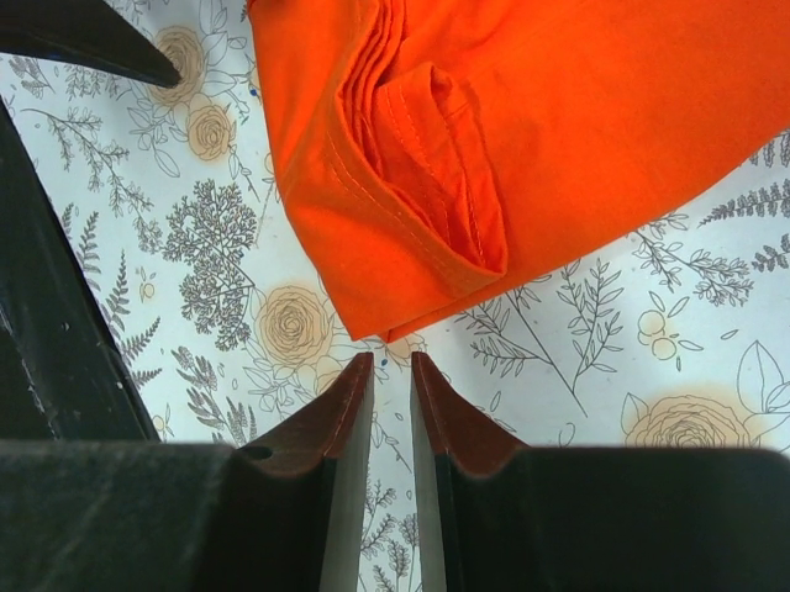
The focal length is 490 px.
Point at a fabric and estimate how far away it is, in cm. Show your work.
Position in the image: (464, 147)
Edges: (275, 170), (730, 170)
Span in the image = 730 - 275 = 455 px
Physical span ≈ 17.0 cm
Depth = focal length × physical span / span in the image = 490 × 17.0 / 455 = 18.3 cm
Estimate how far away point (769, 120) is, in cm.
15.5
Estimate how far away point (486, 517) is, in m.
0.043
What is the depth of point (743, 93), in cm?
15.6
